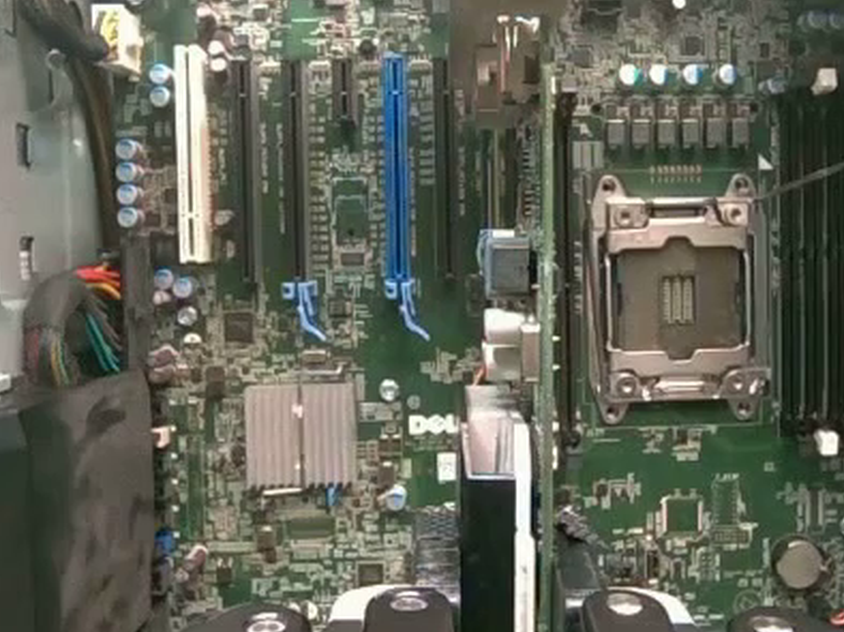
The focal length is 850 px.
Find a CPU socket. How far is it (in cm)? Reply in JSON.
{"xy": [680, 324], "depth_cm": 35.1}
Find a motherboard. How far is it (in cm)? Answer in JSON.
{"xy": [337, 232], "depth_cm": 34.8}
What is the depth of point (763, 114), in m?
0.35
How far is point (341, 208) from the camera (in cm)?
34.8
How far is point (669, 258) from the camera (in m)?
0.35
